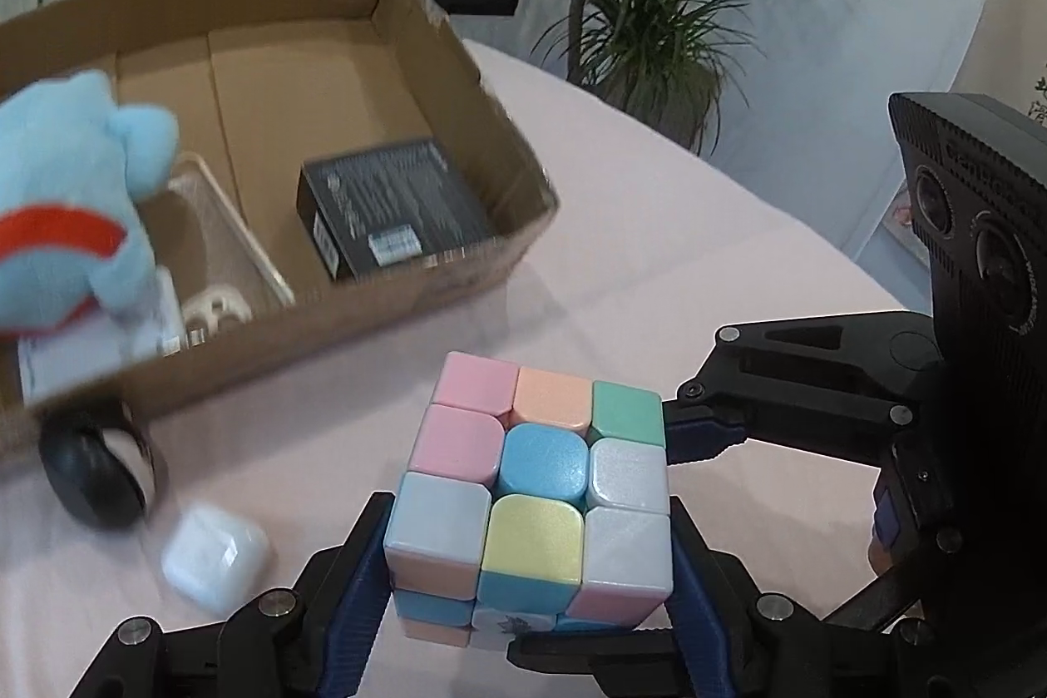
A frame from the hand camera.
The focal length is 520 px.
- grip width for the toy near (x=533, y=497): 6 centimeters
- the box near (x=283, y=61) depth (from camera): 36 centimeters
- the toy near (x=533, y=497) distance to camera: 10 centimeters
